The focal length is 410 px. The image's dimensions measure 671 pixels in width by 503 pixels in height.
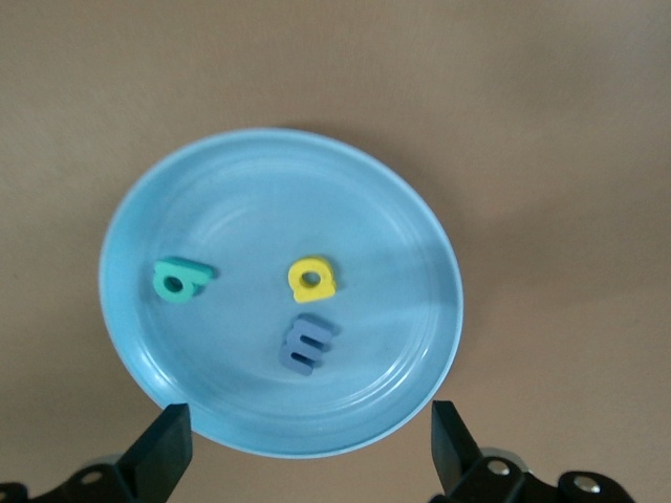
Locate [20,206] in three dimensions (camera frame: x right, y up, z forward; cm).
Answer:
(-18.5, 2.9, 23.4)

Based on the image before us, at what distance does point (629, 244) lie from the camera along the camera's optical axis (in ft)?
0.716

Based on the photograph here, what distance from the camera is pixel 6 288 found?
0.254 meters

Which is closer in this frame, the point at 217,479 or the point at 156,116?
the point at 156,116

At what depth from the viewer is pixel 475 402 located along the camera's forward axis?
10.21 inches

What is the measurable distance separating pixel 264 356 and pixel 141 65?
17.5 cm

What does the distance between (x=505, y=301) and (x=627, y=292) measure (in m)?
0.067

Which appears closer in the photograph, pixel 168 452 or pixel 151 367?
pixel 168 452

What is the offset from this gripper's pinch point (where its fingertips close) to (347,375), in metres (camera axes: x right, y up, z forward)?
(0.016, -0.012, 0.088)

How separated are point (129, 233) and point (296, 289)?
0.310 ft

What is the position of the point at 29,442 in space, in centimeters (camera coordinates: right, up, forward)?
(-22.8, -13.8, 29.7)

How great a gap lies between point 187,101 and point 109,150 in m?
0.053

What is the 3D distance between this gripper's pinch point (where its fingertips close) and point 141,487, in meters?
0.069

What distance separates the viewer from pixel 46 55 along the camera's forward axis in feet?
0.670

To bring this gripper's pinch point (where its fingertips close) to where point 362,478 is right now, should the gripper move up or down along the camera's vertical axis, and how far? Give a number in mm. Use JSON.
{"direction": "down", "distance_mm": 96}

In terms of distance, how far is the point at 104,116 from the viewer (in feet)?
0.699

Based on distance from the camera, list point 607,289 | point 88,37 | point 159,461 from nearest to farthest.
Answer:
1. point 159,461
2. point 88,37
3. point 607,289

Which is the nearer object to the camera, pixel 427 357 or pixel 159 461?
pixel 159 461

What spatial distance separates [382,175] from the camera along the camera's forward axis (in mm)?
194

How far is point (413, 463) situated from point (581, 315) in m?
0.148

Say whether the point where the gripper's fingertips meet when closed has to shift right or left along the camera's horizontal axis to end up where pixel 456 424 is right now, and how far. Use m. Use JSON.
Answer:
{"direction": "right", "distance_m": 0.048}

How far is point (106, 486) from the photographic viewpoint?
9.9 cm

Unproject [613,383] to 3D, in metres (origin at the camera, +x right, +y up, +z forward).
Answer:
(0.169, -0.078, 0.248)

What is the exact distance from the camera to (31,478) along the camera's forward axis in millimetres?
310

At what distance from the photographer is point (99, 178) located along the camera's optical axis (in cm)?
22.5

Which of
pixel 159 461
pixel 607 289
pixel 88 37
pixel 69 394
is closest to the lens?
pixel 159 461
